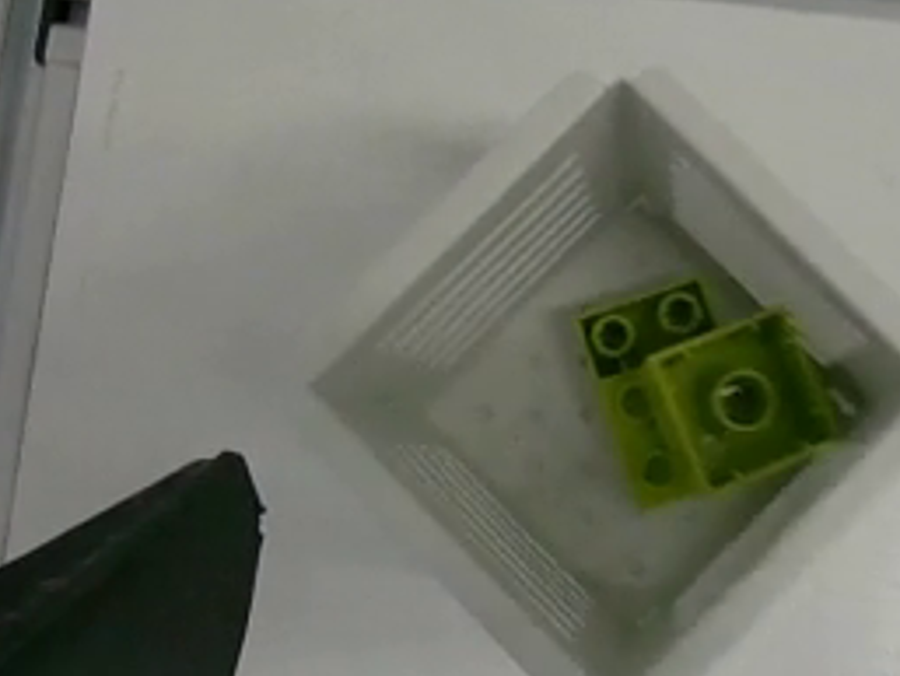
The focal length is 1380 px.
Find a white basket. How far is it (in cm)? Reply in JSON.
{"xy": [457, 390], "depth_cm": 33.0}
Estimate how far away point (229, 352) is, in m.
0.336
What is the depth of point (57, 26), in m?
0.363
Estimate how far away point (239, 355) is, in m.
0.336
